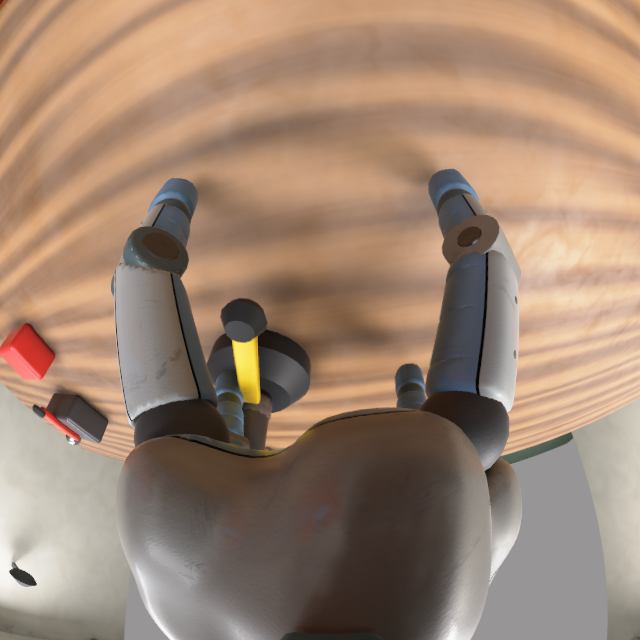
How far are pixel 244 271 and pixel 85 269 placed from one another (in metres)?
0.149

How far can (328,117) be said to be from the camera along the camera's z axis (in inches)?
4.31

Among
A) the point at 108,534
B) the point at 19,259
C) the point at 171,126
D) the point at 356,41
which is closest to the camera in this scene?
the point at 356,41

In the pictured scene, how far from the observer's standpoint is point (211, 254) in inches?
6.50

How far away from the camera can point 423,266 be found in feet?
0.550

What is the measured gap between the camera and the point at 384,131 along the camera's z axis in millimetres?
113

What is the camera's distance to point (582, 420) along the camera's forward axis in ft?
1.316

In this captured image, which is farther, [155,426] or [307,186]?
[307,186]

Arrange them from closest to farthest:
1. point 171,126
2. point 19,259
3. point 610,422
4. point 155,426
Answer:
point 155,426, point 171,126, point 19,259, point 610,422

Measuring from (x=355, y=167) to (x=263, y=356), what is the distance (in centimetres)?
13.9

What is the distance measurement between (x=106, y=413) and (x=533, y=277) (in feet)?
2.059

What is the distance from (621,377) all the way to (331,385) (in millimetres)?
571

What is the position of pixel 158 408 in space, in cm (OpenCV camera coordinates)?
(-3.3, 1.8, 4.7)

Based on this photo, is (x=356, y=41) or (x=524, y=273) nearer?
(x=356, y=41)

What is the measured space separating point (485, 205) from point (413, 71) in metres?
0.088

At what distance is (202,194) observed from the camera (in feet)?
0.450

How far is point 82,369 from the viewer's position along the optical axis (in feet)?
0.911

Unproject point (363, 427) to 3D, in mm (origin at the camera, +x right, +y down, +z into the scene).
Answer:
(6, 14, 34)

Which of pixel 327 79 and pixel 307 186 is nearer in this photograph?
pixel 327 79

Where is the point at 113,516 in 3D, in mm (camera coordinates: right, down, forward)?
(-2844, 2706, 2303)

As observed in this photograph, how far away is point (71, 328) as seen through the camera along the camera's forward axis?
8.68 inches

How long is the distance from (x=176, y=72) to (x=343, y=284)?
0.167m

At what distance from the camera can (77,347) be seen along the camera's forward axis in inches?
9.59
